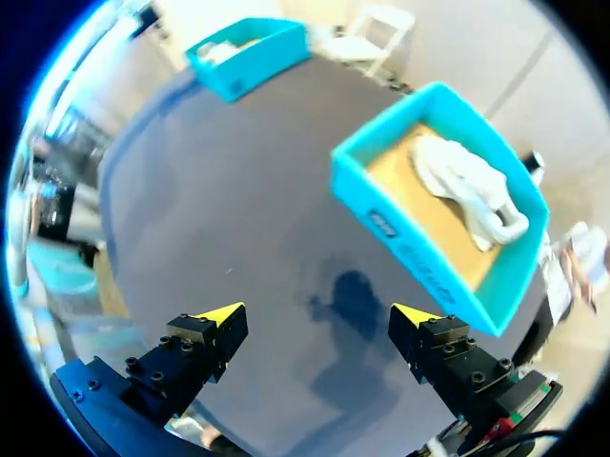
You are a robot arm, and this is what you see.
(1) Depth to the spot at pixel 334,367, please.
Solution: 319 millimetres
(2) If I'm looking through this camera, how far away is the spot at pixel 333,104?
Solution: 413 millimetres
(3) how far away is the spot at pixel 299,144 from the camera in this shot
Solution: 397 millimetres
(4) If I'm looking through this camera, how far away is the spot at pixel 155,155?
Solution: 435 millimetres
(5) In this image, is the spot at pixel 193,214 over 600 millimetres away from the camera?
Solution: no
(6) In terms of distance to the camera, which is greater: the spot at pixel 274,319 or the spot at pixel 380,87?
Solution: the spot at pixel 380,87
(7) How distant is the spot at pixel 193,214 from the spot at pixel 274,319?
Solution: 288 millimetres
